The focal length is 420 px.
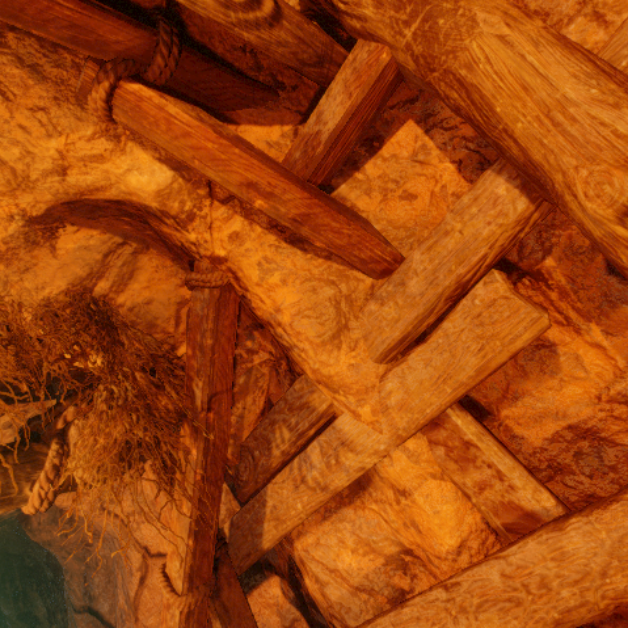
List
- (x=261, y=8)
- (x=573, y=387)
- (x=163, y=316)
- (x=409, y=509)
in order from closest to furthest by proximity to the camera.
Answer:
(x=261, y=8) < (x=573, y=387) < (x=409, y=509) < (x=163, y=316)

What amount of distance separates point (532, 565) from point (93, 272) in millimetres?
2214

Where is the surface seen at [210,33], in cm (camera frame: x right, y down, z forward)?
(-41, -113, 162)

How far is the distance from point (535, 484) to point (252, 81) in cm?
186

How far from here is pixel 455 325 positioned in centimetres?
149

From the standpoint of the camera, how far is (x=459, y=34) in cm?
117

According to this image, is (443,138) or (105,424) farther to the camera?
(105,424)

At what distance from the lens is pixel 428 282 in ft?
5.12

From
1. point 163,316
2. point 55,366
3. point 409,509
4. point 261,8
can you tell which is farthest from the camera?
point 163,316

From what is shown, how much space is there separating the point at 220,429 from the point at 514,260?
1.51m

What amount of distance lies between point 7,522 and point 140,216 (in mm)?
4103

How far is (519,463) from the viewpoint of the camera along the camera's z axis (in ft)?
4.81

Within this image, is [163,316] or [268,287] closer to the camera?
[268,287]

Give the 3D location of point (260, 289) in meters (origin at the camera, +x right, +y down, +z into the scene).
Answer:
(-0.23, -0.11, 1.83)

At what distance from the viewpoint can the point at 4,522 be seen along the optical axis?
437 cm

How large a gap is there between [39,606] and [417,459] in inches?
244

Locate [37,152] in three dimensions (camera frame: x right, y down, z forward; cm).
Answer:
(-104, -61, 160)

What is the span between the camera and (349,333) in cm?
177

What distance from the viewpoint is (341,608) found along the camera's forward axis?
2.14m

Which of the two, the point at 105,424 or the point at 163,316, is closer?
the point at 105,424

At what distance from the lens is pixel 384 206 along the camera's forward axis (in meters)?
1.82

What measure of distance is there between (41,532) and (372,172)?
15.5ft

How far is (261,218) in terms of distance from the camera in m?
1.80
